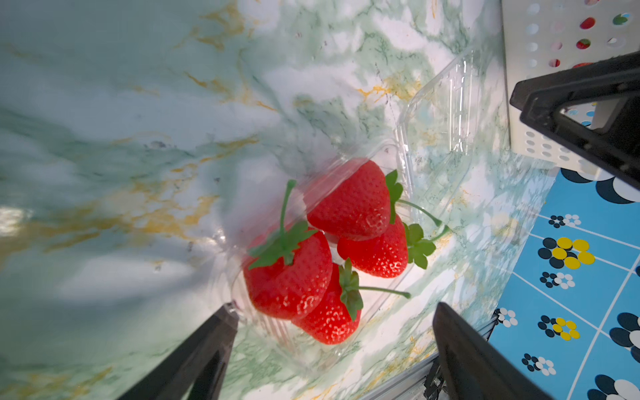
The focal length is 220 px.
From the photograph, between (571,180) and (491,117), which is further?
(571,180)

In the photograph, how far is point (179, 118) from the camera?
82 mm

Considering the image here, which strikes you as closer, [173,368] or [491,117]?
[173,368]

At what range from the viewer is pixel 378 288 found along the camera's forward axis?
0.202m

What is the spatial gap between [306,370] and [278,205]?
0.136 metres

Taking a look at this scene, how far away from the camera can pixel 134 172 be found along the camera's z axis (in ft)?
0.259

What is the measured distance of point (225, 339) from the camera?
88mm

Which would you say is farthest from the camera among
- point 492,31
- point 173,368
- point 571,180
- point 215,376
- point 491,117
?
point 571,180

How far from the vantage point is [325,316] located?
122mm

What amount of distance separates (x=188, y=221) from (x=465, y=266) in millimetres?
368

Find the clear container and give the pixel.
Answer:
(398, 152)

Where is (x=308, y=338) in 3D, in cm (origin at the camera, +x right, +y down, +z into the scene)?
(-1.6, 10.3, 16.3)

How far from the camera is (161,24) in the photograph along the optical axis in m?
0.072

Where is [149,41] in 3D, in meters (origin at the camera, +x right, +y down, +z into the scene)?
(-0.058, -0.044, 0.071)

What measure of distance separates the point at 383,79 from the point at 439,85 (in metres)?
0.062

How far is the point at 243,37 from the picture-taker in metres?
0.086

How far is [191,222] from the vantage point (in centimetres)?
9.4
